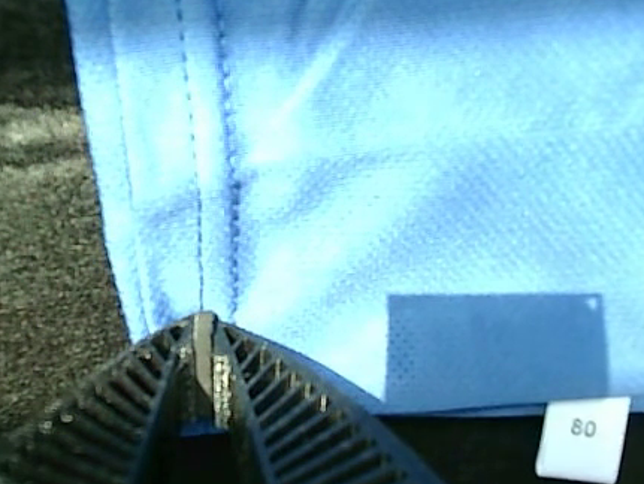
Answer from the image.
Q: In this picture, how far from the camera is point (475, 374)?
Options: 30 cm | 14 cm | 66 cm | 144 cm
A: 14 cm
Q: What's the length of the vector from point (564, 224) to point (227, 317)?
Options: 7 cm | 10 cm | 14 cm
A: 7 cm
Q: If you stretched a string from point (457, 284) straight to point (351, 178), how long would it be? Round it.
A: 3 cm
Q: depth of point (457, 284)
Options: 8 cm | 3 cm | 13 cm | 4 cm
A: 13 cm
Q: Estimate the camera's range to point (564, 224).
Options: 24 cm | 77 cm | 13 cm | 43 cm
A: 13 cm
